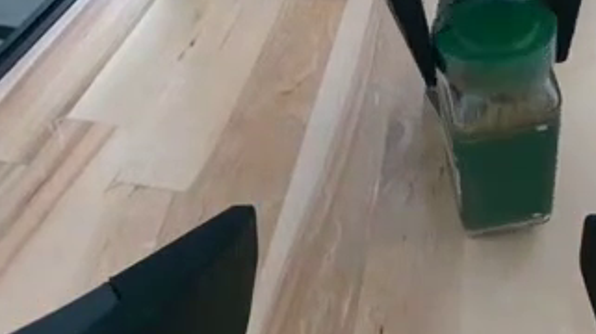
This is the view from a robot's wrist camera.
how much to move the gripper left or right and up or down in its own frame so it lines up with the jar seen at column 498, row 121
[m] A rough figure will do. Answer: 0.04 right; 0.02 down
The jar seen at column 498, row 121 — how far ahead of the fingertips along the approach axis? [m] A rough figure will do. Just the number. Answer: 0.12
